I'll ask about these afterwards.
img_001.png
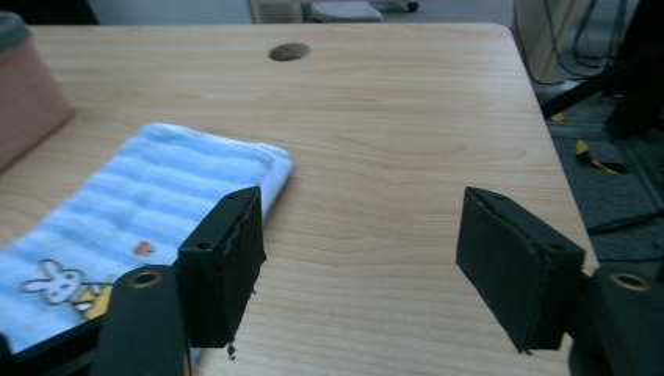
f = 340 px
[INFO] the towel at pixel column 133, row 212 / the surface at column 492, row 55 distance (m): 0.35
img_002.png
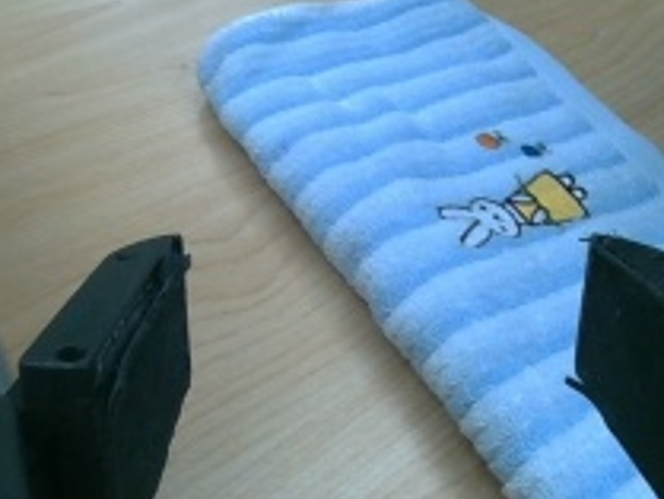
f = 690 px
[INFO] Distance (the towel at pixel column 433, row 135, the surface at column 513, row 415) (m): 0.11
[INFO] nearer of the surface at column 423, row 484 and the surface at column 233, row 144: surface at column 423, row 484
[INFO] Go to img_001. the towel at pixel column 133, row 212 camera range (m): 0.21
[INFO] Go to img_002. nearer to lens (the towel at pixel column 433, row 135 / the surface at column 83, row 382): surface at column 83, row 382
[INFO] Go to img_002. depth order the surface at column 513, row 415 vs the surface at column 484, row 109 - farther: surface at column 484, row 109
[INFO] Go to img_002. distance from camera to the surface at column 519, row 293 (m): 0.21
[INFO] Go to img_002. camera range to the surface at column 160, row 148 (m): 0.27
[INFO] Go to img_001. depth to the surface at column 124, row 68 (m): 0.41
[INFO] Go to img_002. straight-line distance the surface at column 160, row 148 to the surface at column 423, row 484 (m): 0.16
